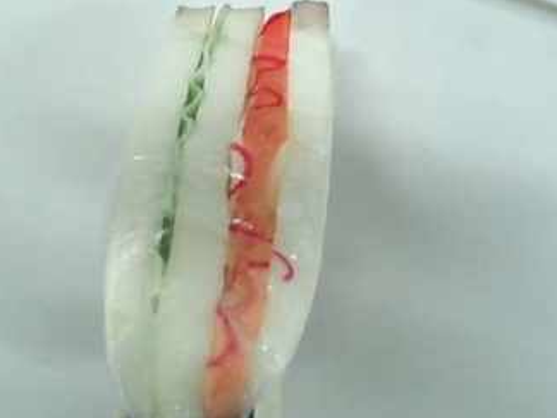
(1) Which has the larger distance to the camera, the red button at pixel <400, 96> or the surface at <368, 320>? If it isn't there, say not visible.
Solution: not visible
